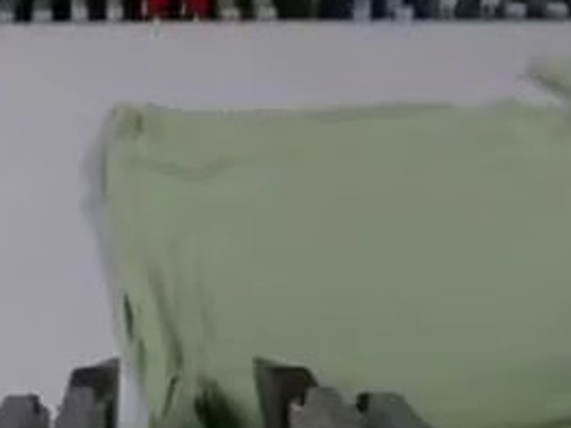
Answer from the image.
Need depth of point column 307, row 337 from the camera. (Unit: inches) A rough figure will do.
13

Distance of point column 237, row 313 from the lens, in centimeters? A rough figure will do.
33

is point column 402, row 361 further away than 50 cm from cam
no

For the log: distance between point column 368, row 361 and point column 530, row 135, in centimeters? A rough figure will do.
23

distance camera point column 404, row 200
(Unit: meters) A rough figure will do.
0.42

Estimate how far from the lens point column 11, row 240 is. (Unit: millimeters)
361

